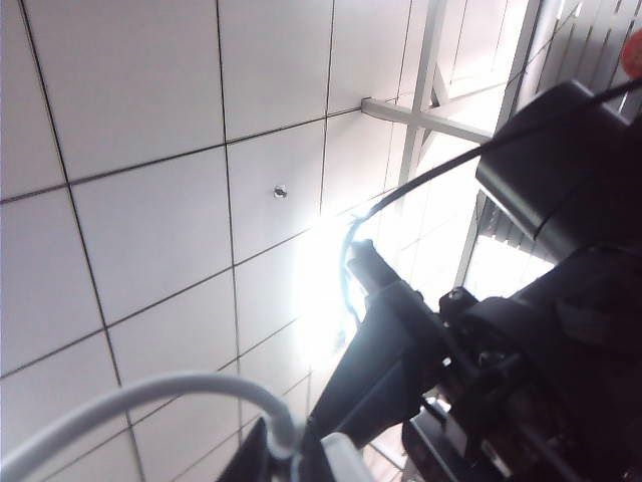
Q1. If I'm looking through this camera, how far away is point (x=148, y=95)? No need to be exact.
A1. 138 centimeters from the camera.

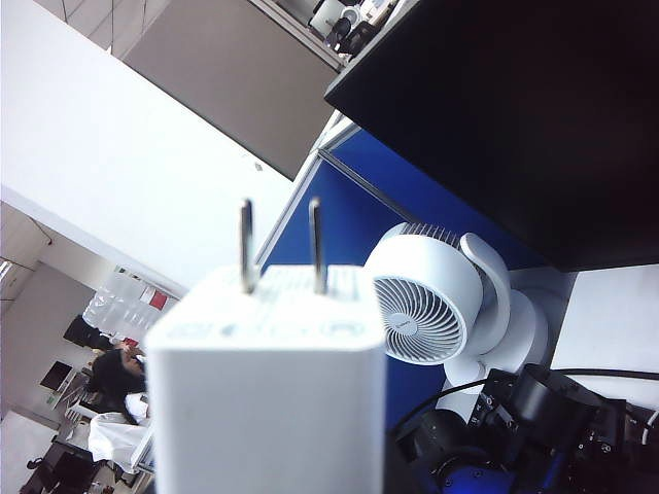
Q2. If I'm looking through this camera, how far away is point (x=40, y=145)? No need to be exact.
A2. 167 centimeters from the camera.

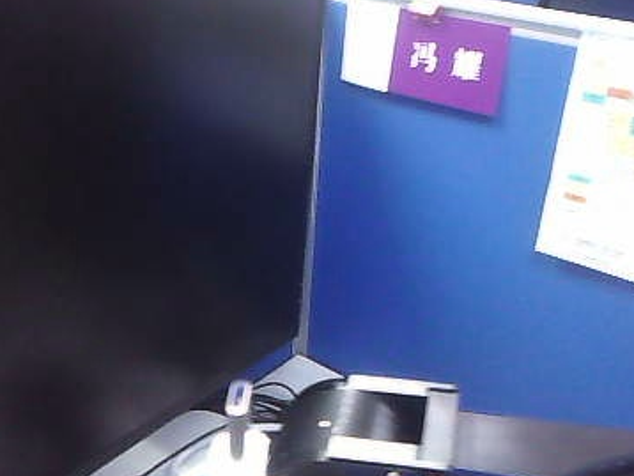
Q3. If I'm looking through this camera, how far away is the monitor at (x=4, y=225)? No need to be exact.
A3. 41 centimeters from the camera.

